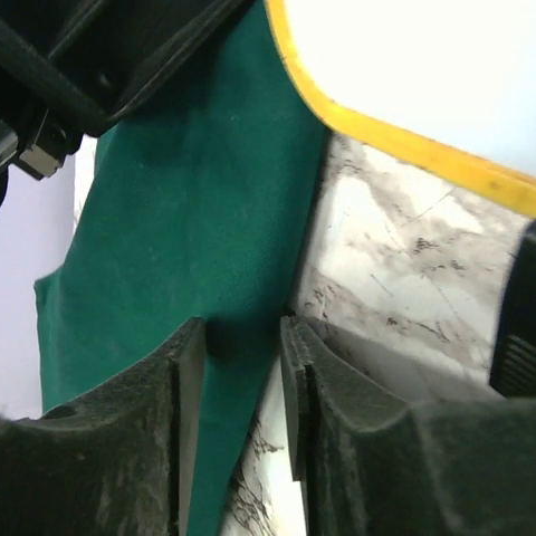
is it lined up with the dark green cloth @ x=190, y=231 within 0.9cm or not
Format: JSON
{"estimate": false}
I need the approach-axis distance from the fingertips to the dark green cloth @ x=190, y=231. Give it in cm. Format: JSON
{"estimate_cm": 4.0}
